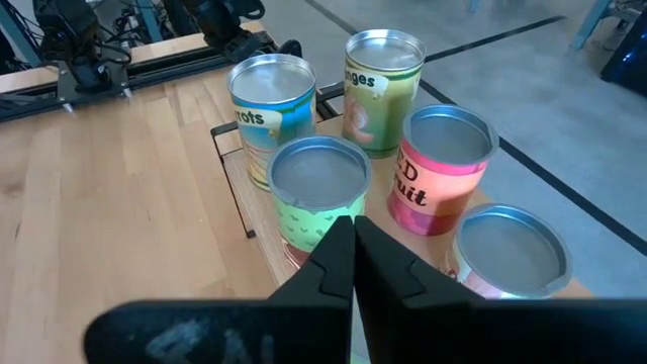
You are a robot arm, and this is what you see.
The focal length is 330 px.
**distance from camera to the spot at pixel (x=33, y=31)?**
67.2 inches

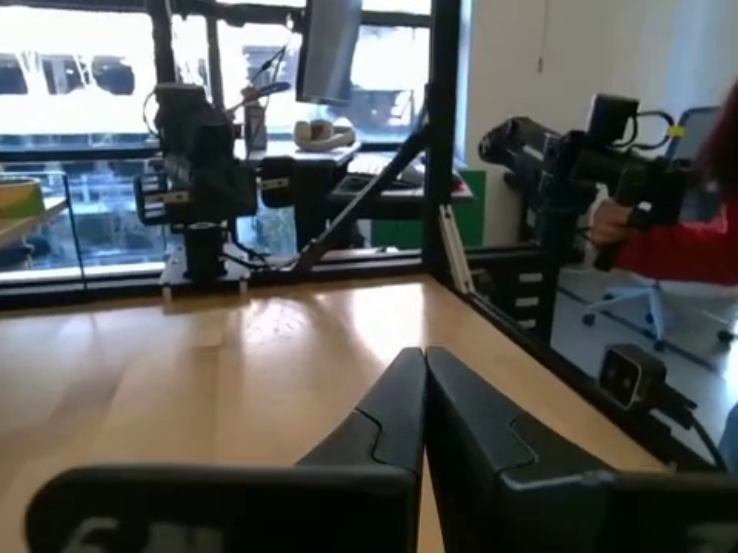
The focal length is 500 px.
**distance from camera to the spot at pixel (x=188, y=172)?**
21.9 inches

